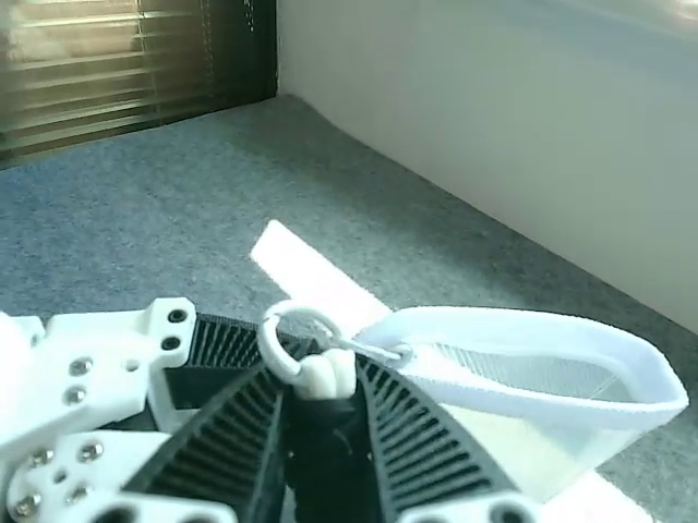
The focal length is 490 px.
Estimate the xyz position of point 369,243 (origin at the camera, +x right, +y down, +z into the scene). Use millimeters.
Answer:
(8, -20, 530)

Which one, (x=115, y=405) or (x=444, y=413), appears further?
(x=115, y=405)

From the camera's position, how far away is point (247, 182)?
0.60m

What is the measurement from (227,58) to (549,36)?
47.9 centimetres

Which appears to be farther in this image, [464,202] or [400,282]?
[464,202]

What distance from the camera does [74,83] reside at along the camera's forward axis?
24.45 inches

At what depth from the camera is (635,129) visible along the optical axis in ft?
1.44

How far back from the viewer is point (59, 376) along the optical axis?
12.4 centimetres

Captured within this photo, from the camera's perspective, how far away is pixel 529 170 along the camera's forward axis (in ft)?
1.74

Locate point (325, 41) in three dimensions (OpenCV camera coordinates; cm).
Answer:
(-5.0, -30.2, 67.7)

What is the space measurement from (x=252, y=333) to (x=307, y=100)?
662 millimetres

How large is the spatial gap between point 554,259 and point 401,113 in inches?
10.28

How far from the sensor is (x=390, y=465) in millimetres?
86

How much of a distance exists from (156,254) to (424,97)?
1.158 feet

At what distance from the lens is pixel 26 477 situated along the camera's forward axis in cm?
11.2

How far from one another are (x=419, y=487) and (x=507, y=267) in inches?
18.19

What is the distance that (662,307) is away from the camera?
48.4 centimetres

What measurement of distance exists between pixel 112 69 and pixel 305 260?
1.291 feet

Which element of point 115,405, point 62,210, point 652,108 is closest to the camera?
point 115,405

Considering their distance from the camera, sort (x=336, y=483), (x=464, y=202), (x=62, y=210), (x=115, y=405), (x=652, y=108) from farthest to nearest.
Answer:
1. (x=464, y=202)
2. (x=62, y=210)
3. (x=652, y=108)
4. (x=115, y=405)
5. (x=336, y=483)

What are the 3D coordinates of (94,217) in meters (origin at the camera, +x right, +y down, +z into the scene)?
(-0.283, -0.047, 0.524)

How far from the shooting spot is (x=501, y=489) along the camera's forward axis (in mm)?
79
